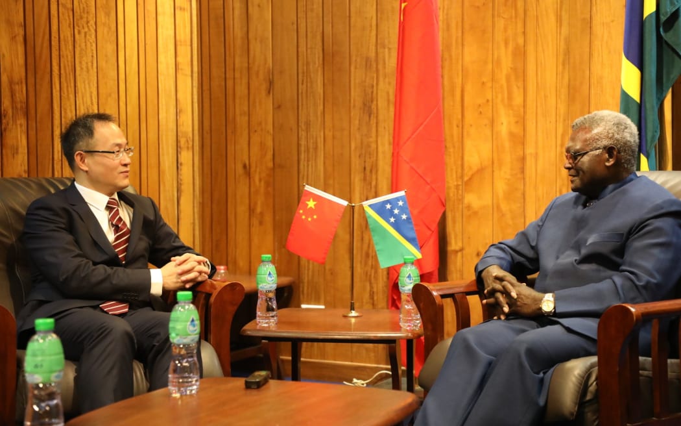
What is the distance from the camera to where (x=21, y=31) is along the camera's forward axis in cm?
318

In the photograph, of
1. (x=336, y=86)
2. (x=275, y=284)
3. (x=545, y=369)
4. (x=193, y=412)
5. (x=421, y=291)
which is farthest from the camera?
(x=336, y=86)

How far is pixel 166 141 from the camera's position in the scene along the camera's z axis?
3.97 meters

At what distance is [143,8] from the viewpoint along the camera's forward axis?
3.82 metres

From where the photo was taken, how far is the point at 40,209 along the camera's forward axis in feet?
8.77

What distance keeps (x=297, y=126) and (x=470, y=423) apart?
2208mm

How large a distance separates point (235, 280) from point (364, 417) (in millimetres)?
2157

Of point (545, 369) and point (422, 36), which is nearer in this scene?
point (545, 369)

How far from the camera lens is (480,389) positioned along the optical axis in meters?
2.24

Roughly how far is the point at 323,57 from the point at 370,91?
12.8 inches

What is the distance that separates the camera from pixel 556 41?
134 inches

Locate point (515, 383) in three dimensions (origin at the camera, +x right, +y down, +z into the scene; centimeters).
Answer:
(50, 49, 213)

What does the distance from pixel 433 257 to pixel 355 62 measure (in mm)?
1097

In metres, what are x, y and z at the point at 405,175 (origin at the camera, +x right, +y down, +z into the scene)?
(0.30, -0.17, 3.45)

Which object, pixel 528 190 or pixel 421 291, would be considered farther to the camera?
pixel 528 190

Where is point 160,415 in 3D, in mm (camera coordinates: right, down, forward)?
(-444, 498, 1841)

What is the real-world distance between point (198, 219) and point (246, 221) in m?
0.29

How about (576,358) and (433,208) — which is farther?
(433,208)

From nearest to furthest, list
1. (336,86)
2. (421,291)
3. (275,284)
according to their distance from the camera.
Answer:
1. (421,291)
2. (275,284)
3. (336,86)

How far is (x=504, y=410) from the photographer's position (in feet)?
6.95

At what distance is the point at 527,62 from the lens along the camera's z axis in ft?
11.4

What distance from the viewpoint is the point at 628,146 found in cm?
254

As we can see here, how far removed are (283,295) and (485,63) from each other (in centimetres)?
158
